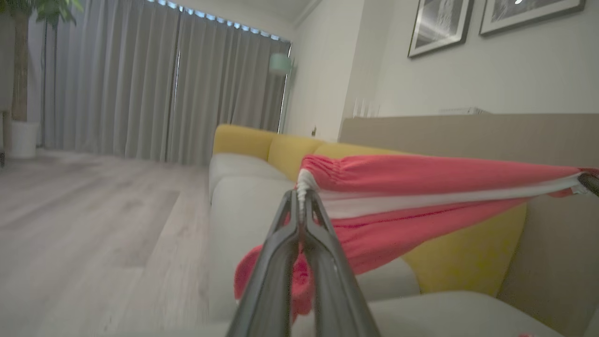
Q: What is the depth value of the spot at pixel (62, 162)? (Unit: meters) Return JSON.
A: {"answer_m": 2.19}
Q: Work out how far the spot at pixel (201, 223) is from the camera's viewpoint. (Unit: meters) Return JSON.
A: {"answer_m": 1.49}
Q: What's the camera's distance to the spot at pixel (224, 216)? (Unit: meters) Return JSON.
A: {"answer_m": 0.87}
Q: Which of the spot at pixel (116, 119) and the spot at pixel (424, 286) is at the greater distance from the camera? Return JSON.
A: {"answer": "spot at pixel (116, 119)"}
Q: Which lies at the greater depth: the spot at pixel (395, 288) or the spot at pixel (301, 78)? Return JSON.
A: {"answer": "spot at pixel (301, 78)"}
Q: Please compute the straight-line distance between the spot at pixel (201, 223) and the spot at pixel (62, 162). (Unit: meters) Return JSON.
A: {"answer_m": 1.93}
